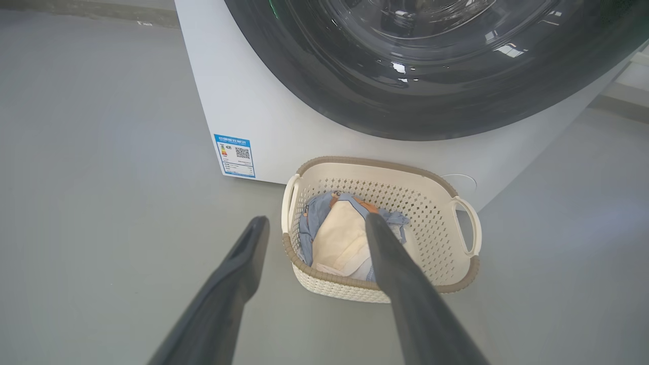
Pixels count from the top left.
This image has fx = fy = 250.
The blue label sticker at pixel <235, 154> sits nineteen inches from the camera.
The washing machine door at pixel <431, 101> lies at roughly thirteen inches from the camera.
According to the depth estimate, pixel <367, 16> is twelve inches from the camera.
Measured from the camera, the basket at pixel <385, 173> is eighteen inches away.
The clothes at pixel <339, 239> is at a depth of sixteen inches.
